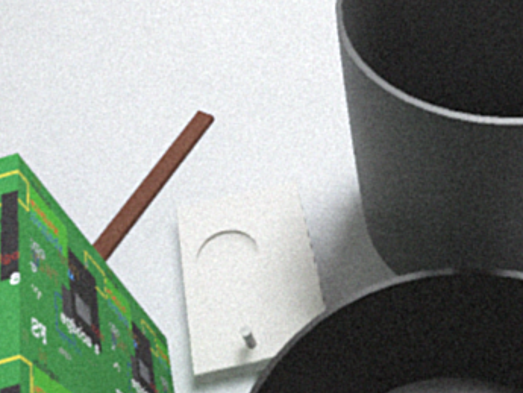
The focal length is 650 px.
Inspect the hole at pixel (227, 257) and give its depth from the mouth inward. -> 0.003 m
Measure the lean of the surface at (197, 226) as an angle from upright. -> 90 deg
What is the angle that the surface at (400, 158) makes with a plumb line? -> 1 deg
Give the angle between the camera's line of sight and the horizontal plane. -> 54 deg
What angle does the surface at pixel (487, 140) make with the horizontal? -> 90 deg
